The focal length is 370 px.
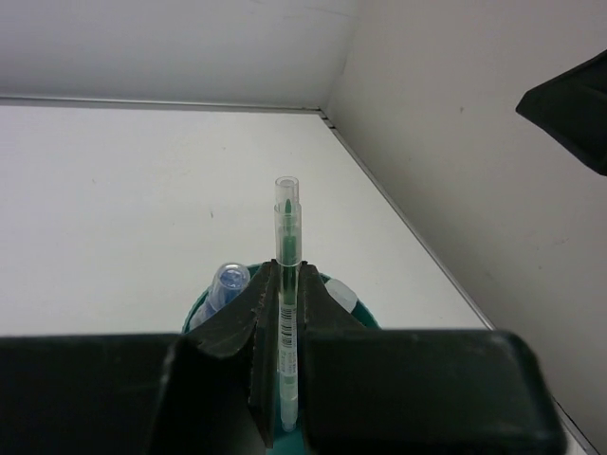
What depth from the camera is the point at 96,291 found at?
327 mm

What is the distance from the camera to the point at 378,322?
1.335 feet

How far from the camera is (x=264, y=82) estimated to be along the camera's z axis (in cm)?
67.0

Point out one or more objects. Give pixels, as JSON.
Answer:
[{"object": "green-cored pen", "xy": [285, 284]}]

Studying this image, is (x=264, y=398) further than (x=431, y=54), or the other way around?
(x=431, y=54)

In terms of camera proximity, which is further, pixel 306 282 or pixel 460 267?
pixel 460 267

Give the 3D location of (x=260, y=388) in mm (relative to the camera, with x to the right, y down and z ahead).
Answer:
(-9, 30, 70)

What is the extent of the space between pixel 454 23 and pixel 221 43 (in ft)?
1.15

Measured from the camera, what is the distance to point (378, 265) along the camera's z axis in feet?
1.53

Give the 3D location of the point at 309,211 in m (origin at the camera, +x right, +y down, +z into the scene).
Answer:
(0.003, -0.022, 0.495)

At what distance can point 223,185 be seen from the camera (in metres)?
0.48

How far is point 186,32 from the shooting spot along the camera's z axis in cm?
54.9

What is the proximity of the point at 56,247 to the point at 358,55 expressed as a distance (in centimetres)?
58.0

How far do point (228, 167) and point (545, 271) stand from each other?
16.90 inches

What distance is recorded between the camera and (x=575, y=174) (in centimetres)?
42.2

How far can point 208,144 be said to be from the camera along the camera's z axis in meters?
0.52

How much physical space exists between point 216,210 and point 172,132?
6.23 inches

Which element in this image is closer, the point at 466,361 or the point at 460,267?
the point at 466,361
